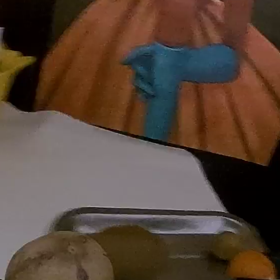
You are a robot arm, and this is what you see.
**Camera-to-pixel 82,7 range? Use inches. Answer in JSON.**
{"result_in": 28}

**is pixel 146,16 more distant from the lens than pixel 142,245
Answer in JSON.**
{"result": true}

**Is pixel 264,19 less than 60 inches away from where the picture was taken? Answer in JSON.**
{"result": true}

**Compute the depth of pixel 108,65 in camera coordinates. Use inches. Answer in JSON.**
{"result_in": 30}

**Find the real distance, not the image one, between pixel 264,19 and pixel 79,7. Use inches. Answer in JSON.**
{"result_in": 16}

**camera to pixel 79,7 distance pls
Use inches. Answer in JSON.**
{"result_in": 28}

